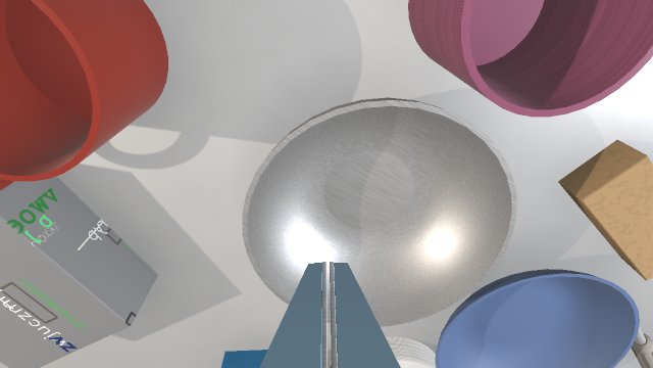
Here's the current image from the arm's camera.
Query: Work out how much farther the screwdriver @ (643, 350) lies from the camera than the bowl @ (383, 205) does. [inches] Number only.
Result: 2.5
Query: Work out how much farther the surface at (318, 236) lies from the camera than the surface at (496, 47) does. [inches] Number only.
Result: 2.2
Query: Work out how much farther the mug @ (59, 85) lies from the camera than the surface at (429, 1) does. [inches] Number only.
Result: 2.1
Query: Which would the camera see as farther away: the surface at (630, 346) or the surface at (39, 302)?
Result: surface at (630, 346)
Query: Tell me how far it is between the surface at (496, 47) and the screwdriver @ (643, 350). [inches] Number only.
Result: 12.4
